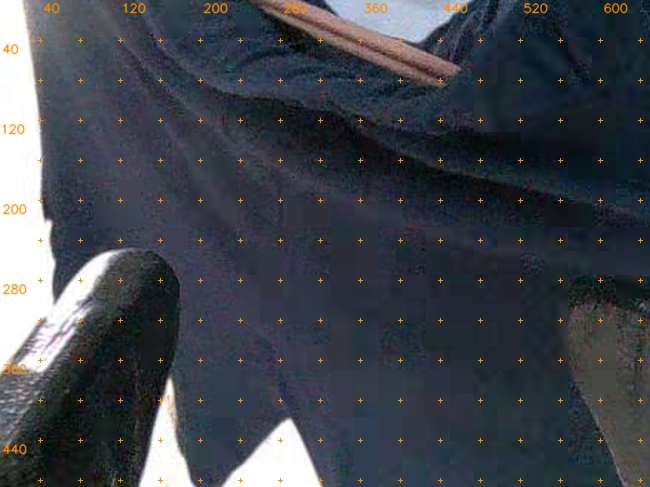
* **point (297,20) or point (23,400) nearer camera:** point (23,400)
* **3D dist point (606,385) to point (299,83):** 4.0 inches
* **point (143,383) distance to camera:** 3.3 inches
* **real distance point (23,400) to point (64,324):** 0.5 inches
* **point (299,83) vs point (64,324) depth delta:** 3.2 inches
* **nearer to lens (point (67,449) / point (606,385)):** point (67,449)
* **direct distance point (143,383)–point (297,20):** 4.8 inches
